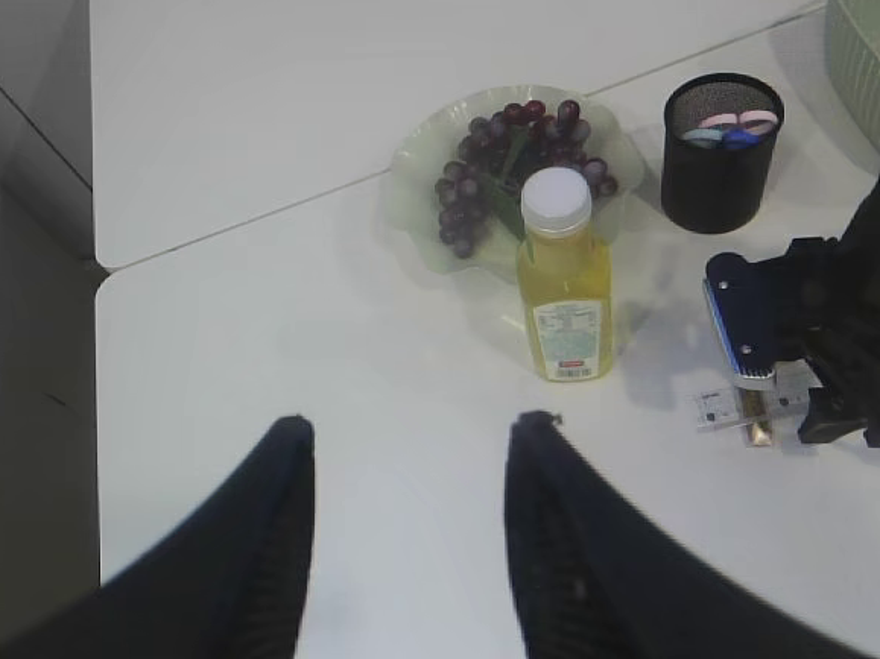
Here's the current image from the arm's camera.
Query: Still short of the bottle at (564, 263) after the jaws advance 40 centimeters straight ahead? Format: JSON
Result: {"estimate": false}
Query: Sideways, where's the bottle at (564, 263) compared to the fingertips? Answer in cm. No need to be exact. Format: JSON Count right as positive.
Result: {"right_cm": 10}
